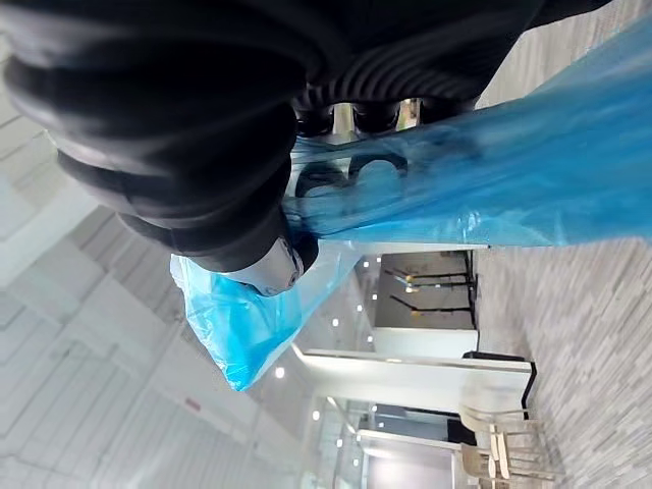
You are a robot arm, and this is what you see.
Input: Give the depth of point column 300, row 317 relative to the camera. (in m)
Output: about 0.128 m
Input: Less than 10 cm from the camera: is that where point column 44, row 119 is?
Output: yes
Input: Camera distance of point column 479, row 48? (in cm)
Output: about 7.5 cm
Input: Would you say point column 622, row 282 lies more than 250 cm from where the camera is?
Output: no
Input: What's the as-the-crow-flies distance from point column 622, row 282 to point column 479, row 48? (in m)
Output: about 2.048 m
